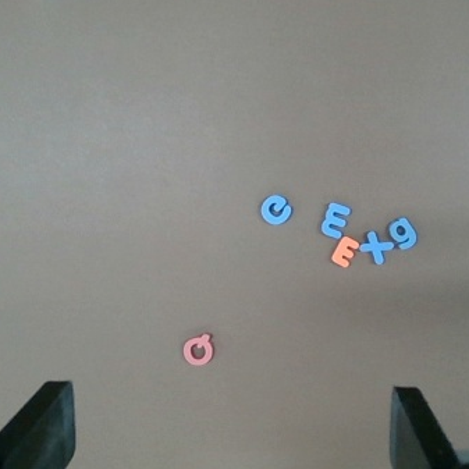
Prompt: Turning the camera which way, left or right, would fail to move the orange letter at (344, 251) toward the centre of the frame? Return JSON.
Response: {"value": "left"}

Prompt: Does the left side of the frame lie nearer to the orange letter at (344, 251) than the right side does? Return JSON.
Response: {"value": "no"}

Prompt: With sorted(objs, key=lambda o: -o.x), would the blue letter at (333, 223) appear before or after a detection at the image's centre column? Return JSON.
Response: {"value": "before"}

Prompt: For a narrow frame that holds only half the photo, right or left, which half should go in so the blue letter at (333, 223) is included? Return JSON.
Response: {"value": "right"}

